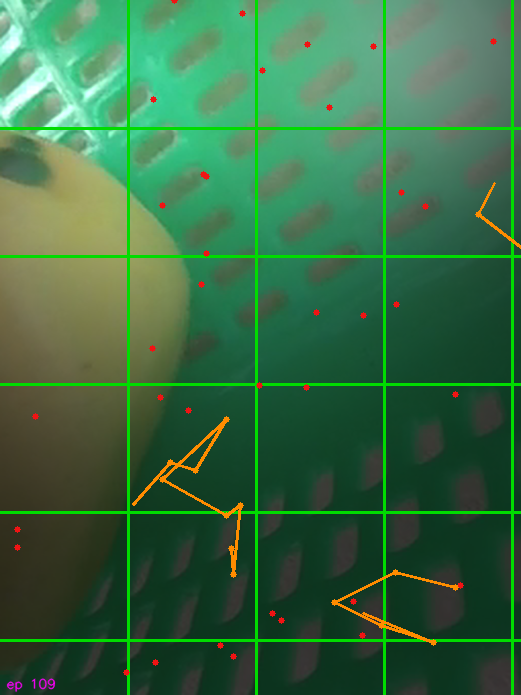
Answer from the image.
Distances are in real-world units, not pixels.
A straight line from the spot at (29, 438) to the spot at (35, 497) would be 0.7 cm long.
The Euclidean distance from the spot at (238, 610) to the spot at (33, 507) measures 4.1 cm.
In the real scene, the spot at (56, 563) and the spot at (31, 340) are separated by 2.7 cm, point to point.
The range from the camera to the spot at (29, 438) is 8.7 cm.
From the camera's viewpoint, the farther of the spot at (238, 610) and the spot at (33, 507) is the spot at (238, 610).
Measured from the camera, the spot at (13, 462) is 8.6 cm away.
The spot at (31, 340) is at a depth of 8.6 cm.
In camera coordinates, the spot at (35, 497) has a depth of 8.8 cm.
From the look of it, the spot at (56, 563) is 9.3 cm from the camera.
